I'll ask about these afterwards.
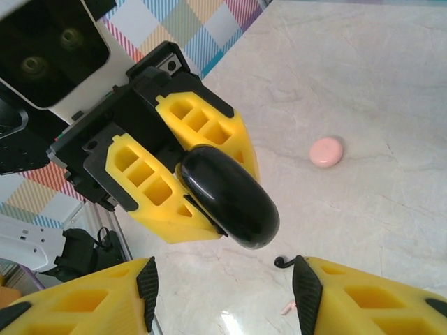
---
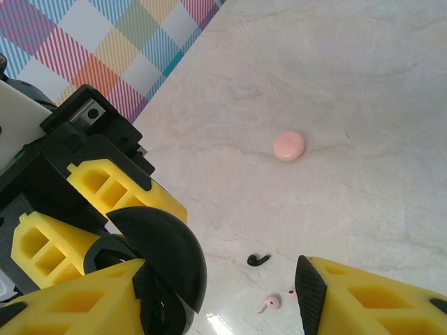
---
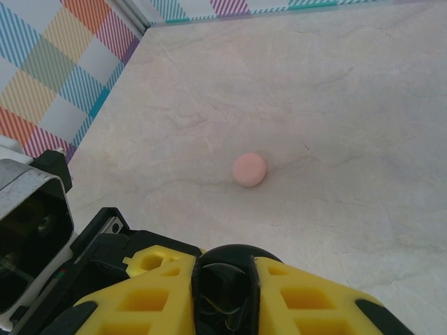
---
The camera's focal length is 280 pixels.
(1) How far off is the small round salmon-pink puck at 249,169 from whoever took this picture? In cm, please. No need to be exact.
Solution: About 38 centimetres.
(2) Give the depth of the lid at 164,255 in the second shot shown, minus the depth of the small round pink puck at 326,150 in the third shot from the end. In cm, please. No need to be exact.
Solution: -33 centimetres.
